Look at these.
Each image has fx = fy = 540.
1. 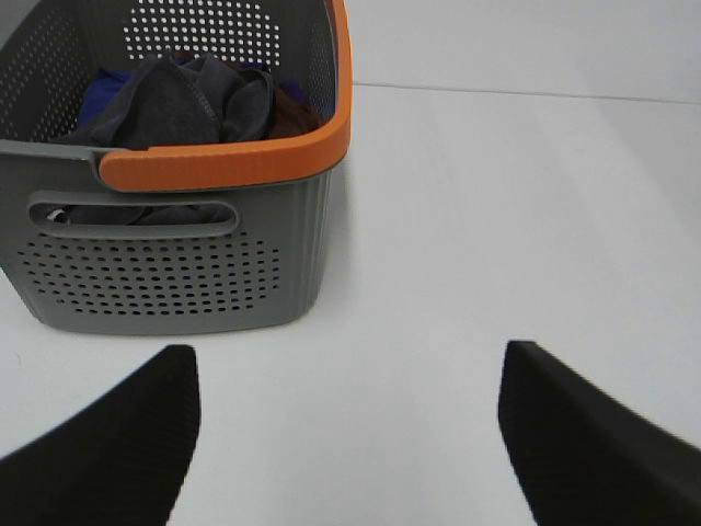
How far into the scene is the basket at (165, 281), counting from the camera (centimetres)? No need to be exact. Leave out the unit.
38
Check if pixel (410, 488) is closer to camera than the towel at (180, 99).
yep
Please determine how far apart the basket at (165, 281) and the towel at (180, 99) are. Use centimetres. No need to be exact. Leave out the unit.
16
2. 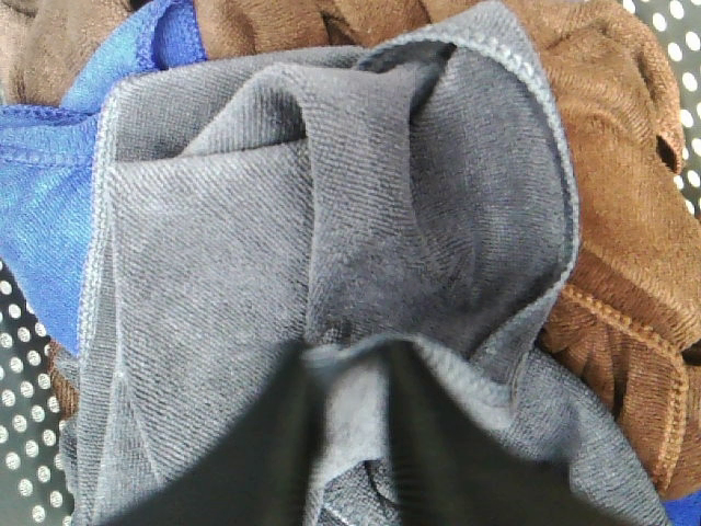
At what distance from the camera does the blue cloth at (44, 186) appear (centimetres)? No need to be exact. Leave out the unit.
18
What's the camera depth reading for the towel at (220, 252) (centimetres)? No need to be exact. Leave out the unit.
15
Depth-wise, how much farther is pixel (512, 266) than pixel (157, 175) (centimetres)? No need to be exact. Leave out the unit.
3
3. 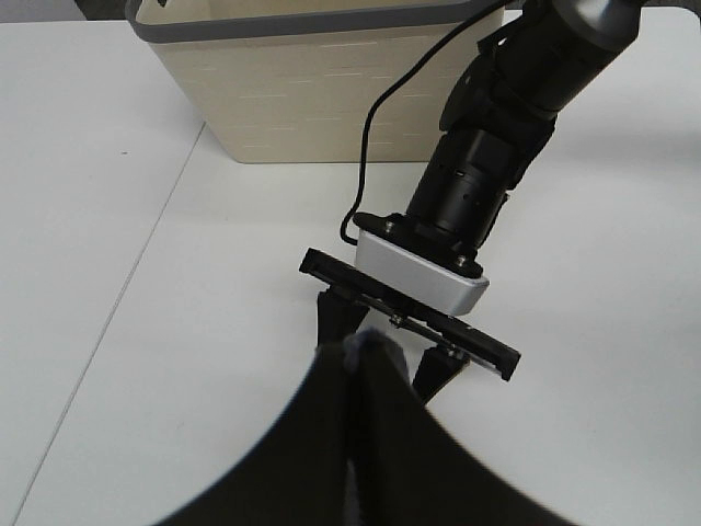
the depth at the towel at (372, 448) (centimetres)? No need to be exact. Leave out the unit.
8
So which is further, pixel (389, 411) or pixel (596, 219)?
pixel (596, 219)
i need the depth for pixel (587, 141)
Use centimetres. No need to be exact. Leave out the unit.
59
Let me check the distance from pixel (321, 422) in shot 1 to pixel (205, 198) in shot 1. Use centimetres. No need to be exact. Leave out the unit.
19
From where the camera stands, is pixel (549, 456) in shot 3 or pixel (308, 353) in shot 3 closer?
pixel (549, 456) in shot 3
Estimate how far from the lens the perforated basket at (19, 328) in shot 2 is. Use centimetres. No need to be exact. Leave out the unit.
21
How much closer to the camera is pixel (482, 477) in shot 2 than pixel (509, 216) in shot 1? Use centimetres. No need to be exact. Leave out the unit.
51
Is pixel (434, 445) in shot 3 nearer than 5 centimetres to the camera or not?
nope
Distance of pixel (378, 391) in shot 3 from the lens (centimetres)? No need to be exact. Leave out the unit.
9
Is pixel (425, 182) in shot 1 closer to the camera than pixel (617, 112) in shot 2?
nope
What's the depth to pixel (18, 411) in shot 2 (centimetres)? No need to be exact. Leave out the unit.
20
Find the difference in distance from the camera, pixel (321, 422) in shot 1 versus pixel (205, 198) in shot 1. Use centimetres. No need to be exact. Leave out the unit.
8
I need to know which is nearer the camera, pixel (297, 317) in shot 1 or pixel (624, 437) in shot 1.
pixel (624, 437) in shot 1
